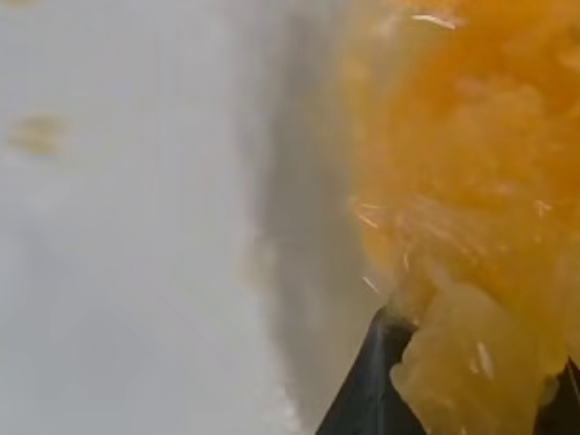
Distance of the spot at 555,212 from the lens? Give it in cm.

Around 7.7cm

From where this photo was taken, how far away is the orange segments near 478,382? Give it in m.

Around 0.067m

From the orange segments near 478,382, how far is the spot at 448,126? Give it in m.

Around 0.030m

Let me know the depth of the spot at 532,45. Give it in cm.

Around 8.5cm

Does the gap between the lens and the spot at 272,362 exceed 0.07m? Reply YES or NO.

YES

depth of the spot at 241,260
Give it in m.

Around 0.120m

